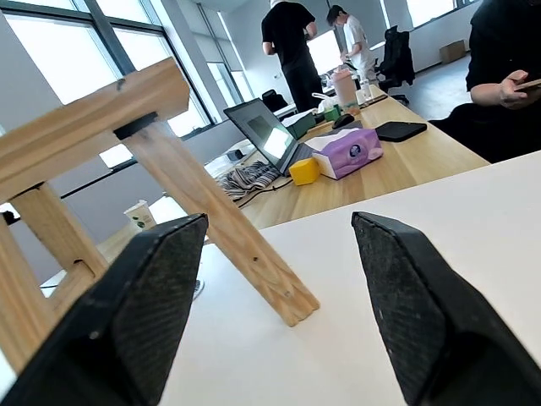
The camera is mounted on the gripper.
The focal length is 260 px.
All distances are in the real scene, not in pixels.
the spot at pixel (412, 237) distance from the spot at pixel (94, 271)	30.9cm
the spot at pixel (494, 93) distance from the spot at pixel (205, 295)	98.9cm
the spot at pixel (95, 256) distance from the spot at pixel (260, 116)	78.7cm
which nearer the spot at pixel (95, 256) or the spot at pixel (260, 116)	The spot at pixel (95, 256)
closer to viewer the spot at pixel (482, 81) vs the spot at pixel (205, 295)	The spot at pixel (205, 295)
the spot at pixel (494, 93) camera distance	77.7cm
